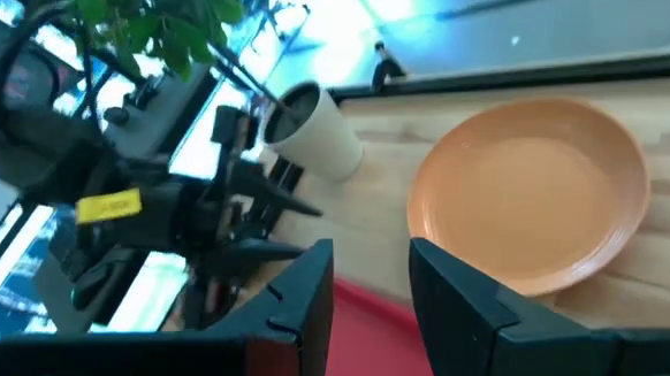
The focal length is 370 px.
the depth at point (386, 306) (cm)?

44.5 cm.

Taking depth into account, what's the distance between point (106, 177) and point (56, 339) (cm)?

28.2 cm.

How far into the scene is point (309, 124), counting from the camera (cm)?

53.9 cm.

